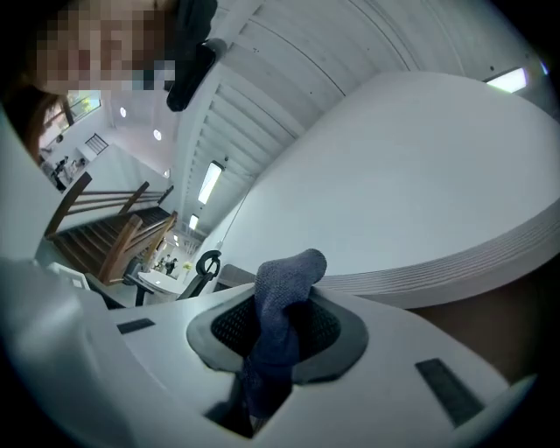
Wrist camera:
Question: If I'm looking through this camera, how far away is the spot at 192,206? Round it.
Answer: 9 feet

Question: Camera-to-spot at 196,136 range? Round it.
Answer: 5 feet

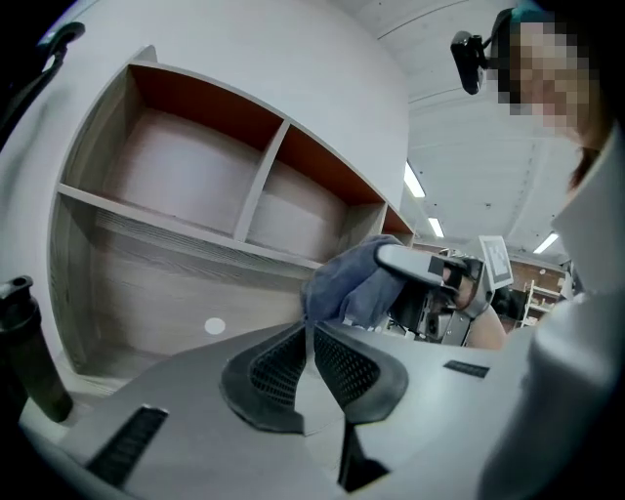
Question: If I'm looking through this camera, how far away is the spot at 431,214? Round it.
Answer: 10 feet

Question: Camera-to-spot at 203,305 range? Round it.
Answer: 1 foot

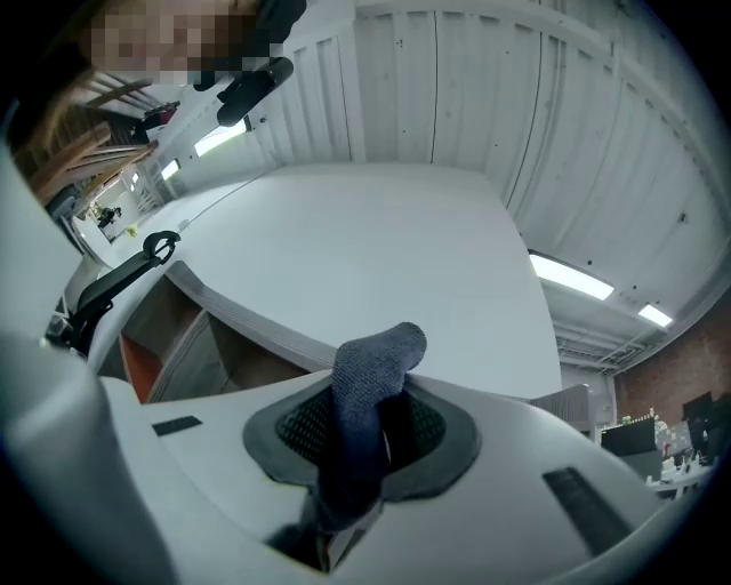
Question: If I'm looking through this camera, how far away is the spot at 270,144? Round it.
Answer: 4 feet

